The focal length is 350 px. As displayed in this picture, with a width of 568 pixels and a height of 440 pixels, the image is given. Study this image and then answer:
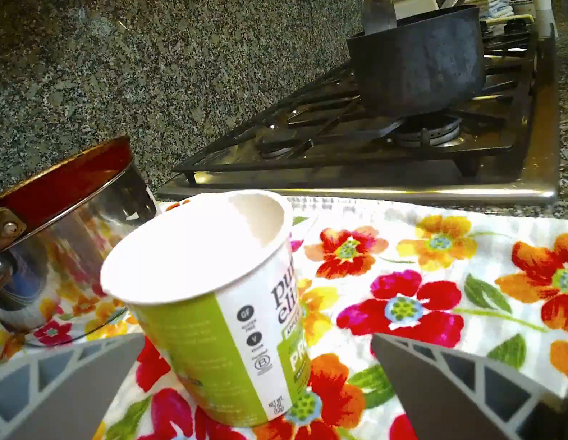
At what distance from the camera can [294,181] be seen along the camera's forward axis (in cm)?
39.6

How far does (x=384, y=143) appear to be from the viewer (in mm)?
411

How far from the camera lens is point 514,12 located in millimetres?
1177

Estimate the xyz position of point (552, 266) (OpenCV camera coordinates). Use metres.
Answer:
(0.153, 0.025, 0.187)

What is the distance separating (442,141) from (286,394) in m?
0.328

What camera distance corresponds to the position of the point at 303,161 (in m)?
0.404

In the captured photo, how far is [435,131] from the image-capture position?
1.258 feet

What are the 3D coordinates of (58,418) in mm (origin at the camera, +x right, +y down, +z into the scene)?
(-52, 46, 69)

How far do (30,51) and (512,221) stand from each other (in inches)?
23.83

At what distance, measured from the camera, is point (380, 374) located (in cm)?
16.9

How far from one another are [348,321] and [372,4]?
388 mm

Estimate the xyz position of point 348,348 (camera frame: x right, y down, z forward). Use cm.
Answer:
(3.6, 7.0, 18.8)

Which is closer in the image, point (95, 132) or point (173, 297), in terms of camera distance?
point (173, 297)

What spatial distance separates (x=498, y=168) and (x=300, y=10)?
0.805 meters

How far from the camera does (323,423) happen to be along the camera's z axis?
15.4 cm

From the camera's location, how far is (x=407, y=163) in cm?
34.6

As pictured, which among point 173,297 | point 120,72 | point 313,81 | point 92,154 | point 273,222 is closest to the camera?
point 173,297

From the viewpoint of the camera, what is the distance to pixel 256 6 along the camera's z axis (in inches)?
30.61

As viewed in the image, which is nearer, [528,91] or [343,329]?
[343,329]

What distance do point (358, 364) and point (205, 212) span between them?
113 mm

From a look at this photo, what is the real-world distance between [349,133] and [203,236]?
300 mm

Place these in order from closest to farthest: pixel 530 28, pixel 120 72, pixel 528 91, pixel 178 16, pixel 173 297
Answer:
pixel 173 297 → pixel 528 91 → pixel 120 72 → pixel 178 16 → pixel 530 28

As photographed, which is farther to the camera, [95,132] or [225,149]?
[225,149]
